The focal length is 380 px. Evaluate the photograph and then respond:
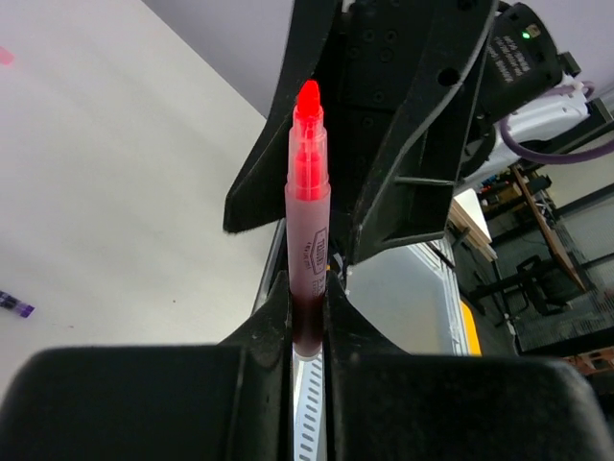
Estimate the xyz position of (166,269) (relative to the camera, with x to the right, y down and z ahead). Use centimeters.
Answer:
(-15.5, 3.9, 39.7)

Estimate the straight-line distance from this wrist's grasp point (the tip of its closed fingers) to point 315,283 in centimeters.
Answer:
4.2

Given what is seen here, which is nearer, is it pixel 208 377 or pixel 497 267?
pixel 208 377

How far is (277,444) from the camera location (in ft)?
0.230

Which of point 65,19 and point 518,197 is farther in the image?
point 518,197

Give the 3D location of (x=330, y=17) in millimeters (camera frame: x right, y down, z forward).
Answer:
(8, -89, 156)

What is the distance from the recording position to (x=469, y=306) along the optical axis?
11.376ft

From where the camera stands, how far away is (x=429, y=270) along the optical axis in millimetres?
936

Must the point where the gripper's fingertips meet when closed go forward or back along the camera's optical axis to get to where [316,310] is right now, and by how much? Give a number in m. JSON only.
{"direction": "back", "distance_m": 0.035}

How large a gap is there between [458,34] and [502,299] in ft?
15.233

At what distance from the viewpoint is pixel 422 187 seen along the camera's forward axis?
0.163 meters

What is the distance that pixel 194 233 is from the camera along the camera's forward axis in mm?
447

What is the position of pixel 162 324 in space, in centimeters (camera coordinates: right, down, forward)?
(-14.7, 9.0, 36.7)

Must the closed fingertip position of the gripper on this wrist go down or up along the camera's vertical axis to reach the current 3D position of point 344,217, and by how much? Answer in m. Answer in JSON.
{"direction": "up", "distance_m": 0.026}

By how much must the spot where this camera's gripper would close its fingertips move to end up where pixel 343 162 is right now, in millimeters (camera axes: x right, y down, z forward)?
(17, -52, 30)

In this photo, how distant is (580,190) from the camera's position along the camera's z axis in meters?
4.172

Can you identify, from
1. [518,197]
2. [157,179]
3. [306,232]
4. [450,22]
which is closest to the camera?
[306,232]

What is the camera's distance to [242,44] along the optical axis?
2.224ft

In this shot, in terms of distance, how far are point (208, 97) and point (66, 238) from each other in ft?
1.136

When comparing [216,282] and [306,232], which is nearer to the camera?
[306,232]

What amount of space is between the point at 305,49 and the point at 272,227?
16.49 inches

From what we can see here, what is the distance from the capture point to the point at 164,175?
455mm

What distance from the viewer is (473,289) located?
3714mm

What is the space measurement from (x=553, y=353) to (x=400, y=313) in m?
4.076

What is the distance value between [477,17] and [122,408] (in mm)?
160

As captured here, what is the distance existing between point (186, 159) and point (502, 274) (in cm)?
435.5

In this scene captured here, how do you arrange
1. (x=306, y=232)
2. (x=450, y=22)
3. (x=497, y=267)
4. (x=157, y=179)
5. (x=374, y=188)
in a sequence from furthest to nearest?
(x=497, y=267)
(x=157, y=179)
(x=450, y=22)
(x=374, y=188)
(x=306, y=232)
